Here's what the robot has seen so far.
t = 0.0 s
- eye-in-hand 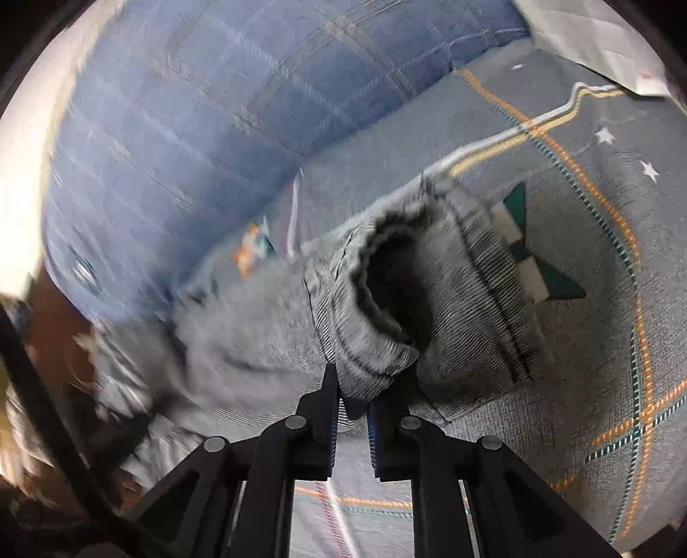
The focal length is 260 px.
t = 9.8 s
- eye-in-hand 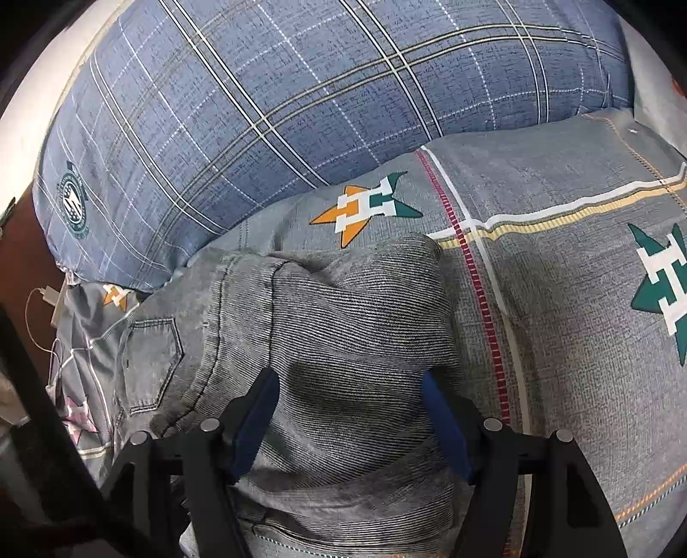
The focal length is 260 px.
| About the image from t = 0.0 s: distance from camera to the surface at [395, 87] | 23.9 cm |
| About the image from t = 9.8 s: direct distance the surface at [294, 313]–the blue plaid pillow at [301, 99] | 22.9 cm |
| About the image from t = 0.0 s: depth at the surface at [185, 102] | 22.7 cm |
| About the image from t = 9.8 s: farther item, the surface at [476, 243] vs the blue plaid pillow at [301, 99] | The blue plaid pillow at [301, 99] |
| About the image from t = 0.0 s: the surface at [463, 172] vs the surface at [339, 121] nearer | The surface at [463, 172] |
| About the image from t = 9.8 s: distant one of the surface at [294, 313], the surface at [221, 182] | The surface at [221, 182] |
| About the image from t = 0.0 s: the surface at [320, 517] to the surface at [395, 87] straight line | 46.1 cm |
